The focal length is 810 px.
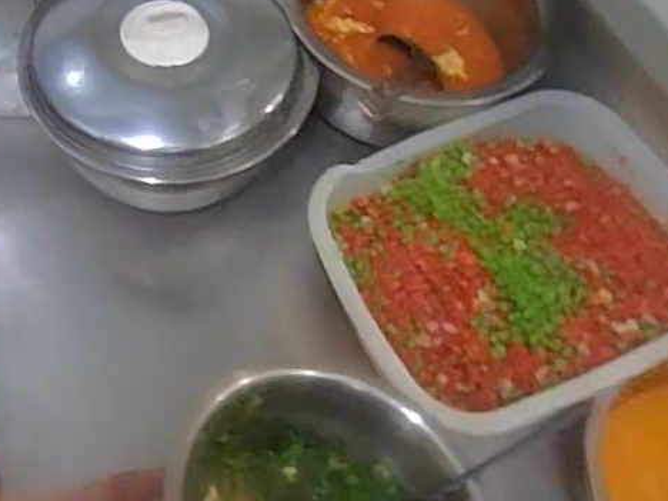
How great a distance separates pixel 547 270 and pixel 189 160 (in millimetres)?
337

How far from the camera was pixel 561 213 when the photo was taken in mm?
793

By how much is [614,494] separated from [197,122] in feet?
1.451

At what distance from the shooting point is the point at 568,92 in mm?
810

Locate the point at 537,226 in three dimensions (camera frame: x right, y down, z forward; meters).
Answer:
(0.180, -0.025, 0.790)

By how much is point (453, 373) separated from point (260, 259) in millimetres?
207

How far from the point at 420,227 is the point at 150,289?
0.265 m

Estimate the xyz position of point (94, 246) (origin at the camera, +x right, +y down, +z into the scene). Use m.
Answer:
(-0.236, -0.003, 0.776)

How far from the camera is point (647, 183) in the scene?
0.801 m

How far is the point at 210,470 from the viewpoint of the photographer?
600 millimetres

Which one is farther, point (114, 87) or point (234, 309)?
point (234, 309)

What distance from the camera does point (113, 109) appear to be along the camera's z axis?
682 mm

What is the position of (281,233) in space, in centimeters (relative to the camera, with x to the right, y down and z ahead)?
(-5.4, -1.8, 80.5)

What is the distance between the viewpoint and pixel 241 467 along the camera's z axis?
63.5 centimetres

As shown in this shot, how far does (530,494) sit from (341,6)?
51.0cm

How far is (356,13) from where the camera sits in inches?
35.44

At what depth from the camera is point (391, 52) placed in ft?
2.818

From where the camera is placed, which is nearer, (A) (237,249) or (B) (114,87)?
(B) (114,87)

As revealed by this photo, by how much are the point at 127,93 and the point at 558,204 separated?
1.339 feet

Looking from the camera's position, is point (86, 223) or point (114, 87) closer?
point (114, 87)

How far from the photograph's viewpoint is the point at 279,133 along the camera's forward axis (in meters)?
0.682
